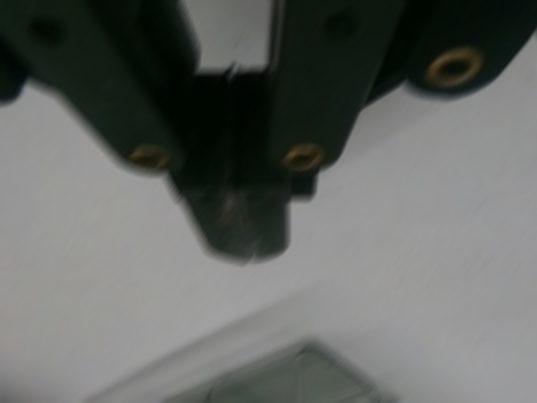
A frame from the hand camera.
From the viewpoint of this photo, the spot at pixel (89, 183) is 15.5 cm away.
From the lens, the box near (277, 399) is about 23.0 cm away.
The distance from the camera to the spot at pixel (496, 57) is 5.9 cm.
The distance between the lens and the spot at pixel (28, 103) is 13.7 cm.
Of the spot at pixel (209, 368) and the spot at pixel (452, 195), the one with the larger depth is the spot at pixel (209, 368).
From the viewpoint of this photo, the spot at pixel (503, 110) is 11.9 cm away.
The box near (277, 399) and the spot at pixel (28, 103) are 18.3 cm apart.
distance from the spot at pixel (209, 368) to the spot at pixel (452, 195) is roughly 15.1 cm
